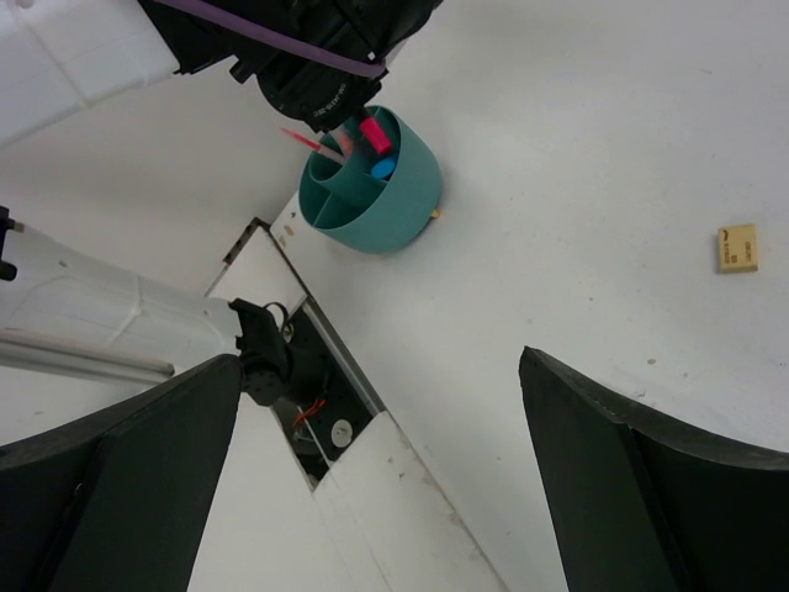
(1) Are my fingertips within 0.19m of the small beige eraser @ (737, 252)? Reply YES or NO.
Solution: NO.
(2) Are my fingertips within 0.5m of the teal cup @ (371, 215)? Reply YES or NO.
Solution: YES.
